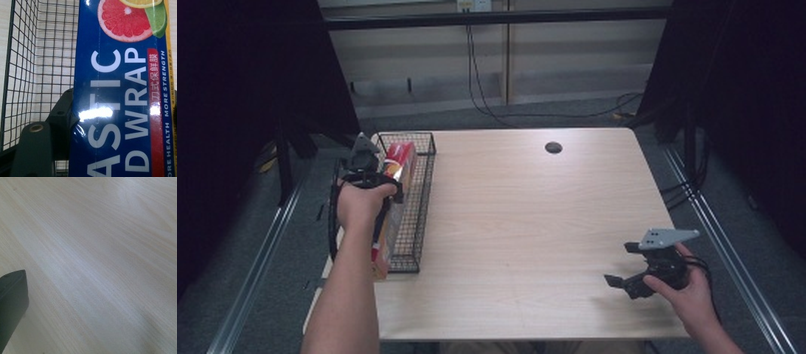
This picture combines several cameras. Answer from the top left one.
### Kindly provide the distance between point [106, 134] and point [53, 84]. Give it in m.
0.173 m

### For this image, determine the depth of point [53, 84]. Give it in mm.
232 mm

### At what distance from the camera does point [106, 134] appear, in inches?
2.8 in

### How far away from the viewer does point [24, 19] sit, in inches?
9.4 in

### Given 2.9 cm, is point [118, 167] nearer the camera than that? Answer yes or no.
no

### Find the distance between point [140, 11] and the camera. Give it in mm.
82 mm

